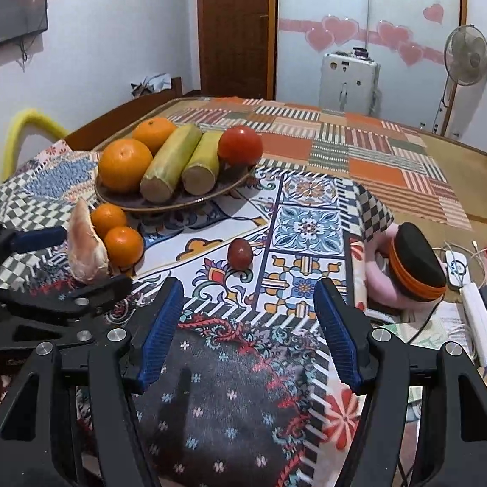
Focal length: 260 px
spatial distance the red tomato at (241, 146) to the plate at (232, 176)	36 mm
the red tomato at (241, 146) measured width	47 mm
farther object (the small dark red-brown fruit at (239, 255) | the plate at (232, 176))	The plate
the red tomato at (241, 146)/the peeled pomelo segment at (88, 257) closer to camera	The peeled pomelo segment
